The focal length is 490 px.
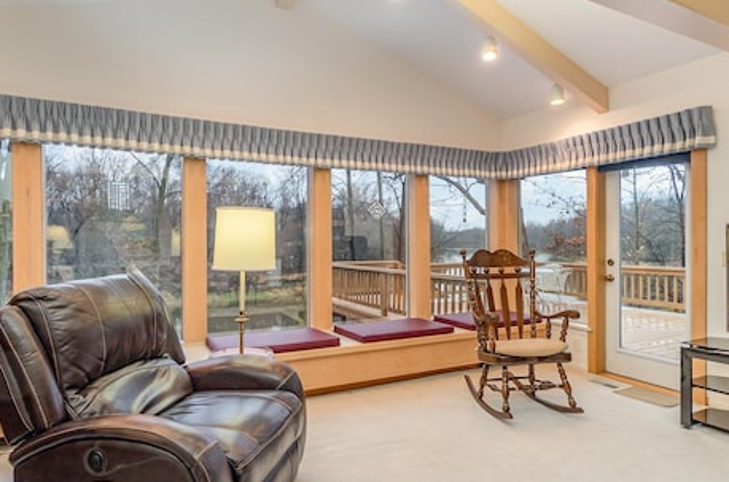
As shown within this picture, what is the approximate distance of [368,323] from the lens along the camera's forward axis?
4.24 metres

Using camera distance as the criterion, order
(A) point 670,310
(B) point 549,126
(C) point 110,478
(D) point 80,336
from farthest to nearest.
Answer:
(B) point 549,126 > (A) point 670,310 > (D) point 80,336 > (C) point 110,478

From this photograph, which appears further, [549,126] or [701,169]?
[549,126]

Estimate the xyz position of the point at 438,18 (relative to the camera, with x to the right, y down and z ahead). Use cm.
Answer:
(59, -179, 386)

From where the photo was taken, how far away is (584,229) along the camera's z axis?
448 centimetres

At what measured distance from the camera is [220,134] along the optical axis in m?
3.67

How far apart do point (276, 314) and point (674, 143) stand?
3322 mm

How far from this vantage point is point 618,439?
2905mm

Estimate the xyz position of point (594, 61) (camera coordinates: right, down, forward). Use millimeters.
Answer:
(1802, -1414, 3818)

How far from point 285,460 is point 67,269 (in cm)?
222

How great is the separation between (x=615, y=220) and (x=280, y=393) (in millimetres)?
3324

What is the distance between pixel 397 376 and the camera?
3992 mm

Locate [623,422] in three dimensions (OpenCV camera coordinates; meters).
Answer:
(1.63, 1.14, 3.17)

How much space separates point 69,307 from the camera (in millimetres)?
1903

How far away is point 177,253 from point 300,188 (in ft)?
3.78

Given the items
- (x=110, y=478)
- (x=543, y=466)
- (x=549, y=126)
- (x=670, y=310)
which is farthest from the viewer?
(x=549, y=126)

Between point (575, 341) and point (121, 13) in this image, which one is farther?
point (575, 341)

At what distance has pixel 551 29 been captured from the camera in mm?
3606

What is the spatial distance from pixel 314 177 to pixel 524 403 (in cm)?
241

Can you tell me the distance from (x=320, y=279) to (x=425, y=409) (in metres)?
1.41

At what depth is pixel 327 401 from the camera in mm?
3550

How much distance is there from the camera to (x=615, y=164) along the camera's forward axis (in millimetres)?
4158
